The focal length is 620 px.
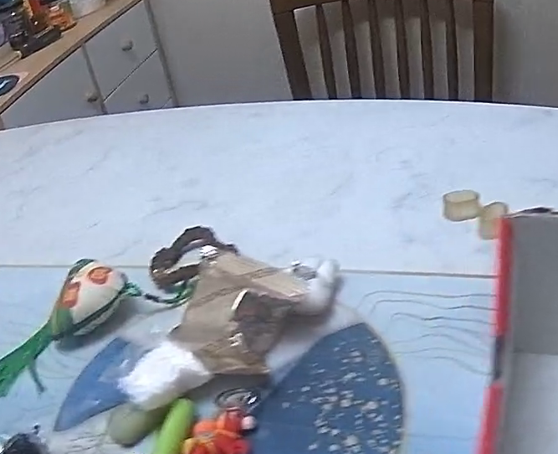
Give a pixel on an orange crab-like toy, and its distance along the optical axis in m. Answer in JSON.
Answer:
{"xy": [221, 441], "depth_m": 0.360}

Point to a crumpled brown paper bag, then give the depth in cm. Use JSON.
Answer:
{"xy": [240, 316], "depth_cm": 40.3}

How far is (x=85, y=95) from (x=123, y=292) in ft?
2.639

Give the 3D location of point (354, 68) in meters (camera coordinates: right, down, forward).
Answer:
(0.159, -0.348, 1.327)

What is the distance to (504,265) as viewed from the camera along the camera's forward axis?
11.91 inches

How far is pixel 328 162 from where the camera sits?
0.624 m

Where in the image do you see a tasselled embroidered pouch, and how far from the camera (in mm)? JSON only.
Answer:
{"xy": [94, 295], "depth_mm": 466}

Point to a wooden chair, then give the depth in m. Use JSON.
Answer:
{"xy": [374, 33], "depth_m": 1.281}

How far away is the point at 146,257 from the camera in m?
0.552

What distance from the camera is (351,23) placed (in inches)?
50.20

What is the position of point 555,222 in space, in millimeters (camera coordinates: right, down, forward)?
(152, -6, 321)

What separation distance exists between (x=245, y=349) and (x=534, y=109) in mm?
445

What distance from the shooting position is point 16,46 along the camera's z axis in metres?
1.206

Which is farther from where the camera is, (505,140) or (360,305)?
(505,140)

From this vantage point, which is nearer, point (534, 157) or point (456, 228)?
point (456, 228)

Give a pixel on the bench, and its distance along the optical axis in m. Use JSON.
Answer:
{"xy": [336, 169], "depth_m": 0.610}

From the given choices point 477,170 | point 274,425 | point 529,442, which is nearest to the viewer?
point 529,442

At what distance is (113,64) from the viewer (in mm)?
1273

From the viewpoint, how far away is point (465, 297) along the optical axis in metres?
0.438

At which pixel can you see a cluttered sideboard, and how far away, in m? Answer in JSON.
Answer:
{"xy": [69, 52], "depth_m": 1.118}

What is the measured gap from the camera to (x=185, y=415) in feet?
1.253

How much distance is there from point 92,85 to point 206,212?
731mm

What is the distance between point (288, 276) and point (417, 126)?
305mm
